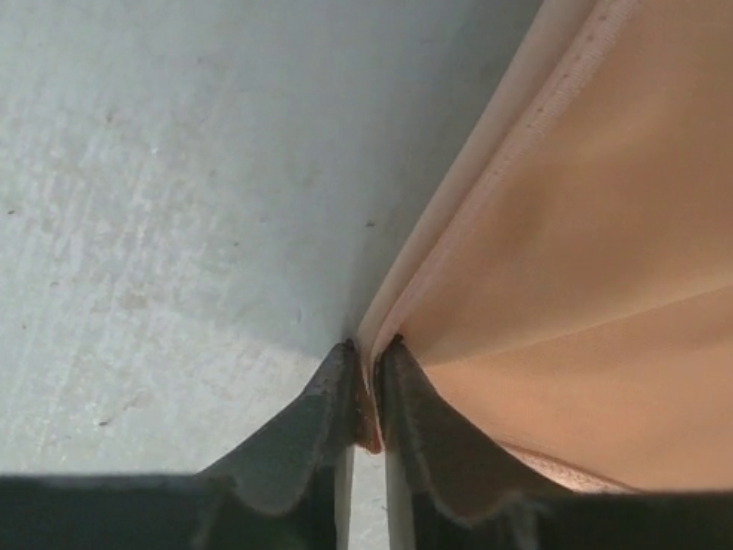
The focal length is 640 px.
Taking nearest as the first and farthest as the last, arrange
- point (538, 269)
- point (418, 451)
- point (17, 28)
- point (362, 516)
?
point (418, 451) < point (17, 28) < point (538, 269) < point (362, 516)

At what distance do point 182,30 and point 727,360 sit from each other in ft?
0.492

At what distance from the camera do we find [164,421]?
0.158 metres

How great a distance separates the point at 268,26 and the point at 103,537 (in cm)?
10.3

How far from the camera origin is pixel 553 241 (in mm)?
140

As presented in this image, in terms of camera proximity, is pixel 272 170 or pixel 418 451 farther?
pixel 272 170

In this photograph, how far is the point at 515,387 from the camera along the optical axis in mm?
159

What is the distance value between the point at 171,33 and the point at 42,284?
0.200ft

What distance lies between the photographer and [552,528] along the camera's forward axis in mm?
31

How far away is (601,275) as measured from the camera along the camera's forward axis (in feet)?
0.473

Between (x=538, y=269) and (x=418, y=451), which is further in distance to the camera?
(x=538, y=269)

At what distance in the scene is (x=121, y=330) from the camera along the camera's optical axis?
0.474ft

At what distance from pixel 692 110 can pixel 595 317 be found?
5.0cm

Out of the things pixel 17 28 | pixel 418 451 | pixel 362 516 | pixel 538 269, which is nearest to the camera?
pixel 418 451

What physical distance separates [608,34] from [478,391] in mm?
85

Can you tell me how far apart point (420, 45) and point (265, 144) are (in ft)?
0.116

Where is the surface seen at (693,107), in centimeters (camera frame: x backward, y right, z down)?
(-12.9, 6.7, -3.4)

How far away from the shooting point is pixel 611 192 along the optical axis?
13.6 centimetres

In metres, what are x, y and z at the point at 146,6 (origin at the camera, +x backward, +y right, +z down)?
(-0.113, -0.039, -0.047)

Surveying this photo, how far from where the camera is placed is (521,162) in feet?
0.425

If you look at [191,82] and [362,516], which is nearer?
[191,82]

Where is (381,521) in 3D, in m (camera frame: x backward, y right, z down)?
(-0.182, 0.004, 0.070)

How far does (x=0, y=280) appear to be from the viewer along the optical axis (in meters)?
0.136
